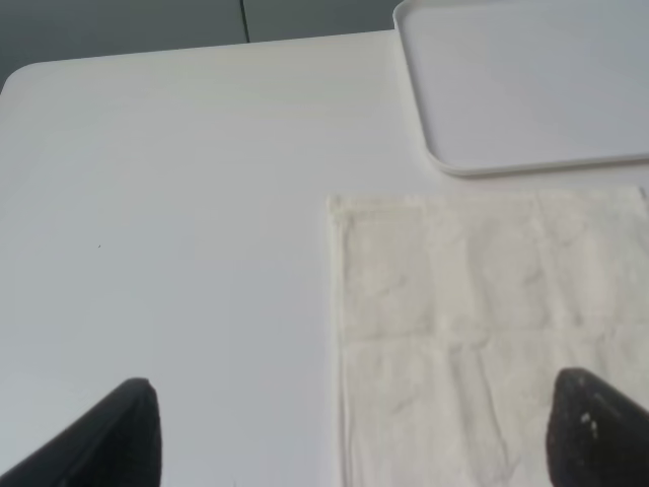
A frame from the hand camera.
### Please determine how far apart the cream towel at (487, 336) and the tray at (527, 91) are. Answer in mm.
The distance is about 274 mm.

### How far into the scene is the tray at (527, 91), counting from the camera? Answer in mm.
Its depth is about 588 mm.

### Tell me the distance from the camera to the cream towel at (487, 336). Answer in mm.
426 mm from the camera.

